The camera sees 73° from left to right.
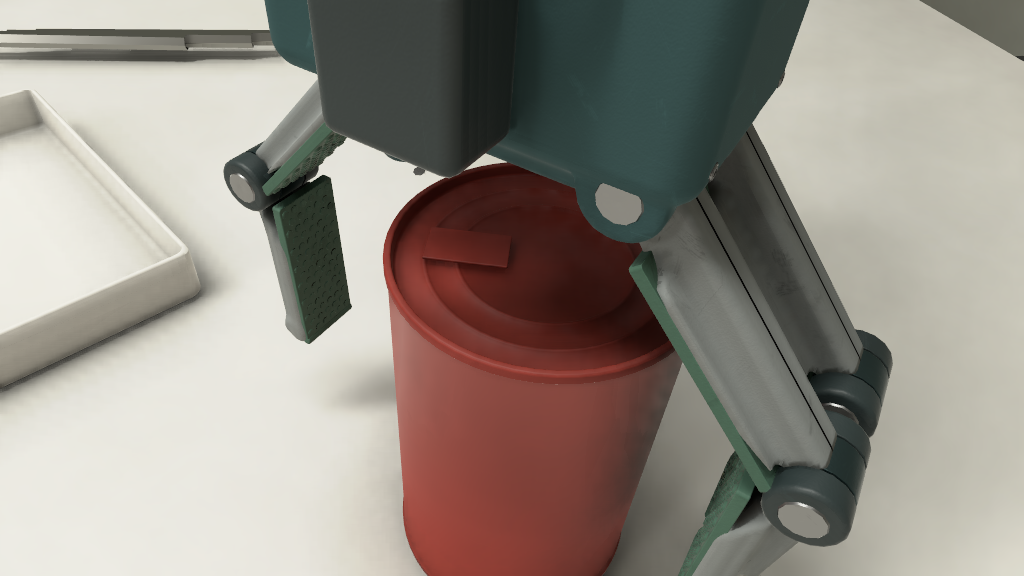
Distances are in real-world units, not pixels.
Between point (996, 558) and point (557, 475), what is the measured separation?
0.220m

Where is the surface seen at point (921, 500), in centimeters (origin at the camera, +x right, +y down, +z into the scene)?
(18.1, 9.4, 30.4)

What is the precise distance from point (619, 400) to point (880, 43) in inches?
26.33

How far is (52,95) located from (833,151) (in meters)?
0.582

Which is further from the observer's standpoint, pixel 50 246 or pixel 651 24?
pixel 50 246

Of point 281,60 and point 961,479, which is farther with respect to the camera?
point 281,60

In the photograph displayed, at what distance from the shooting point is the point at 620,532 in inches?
10.38

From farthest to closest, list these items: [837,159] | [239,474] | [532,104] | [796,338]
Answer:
[837,159] > [239,474] > [796,338] > [532,104]

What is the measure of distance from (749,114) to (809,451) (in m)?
0.077

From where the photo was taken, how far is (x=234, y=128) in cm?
48.8

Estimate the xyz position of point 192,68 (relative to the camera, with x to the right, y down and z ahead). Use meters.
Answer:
(-0.255, -0.175, 0.548)

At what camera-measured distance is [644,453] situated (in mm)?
213

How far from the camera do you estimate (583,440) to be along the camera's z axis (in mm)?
182

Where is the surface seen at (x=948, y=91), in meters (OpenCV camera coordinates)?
(0.389, -0.175, 0.613)

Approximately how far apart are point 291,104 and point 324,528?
1.145ft

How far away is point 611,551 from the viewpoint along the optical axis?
0.263 meters

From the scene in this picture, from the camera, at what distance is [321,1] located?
0.115 m

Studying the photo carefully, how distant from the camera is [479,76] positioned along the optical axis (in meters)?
0.117

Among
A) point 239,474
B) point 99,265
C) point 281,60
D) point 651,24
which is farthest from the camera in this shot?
point 281,60

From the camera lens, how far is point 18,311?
34.5cm

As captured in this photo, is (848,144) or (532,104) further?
(848,144)

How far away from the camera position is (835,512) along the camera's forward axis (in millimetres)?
153

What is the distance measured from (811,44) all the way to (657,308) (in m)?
0.631
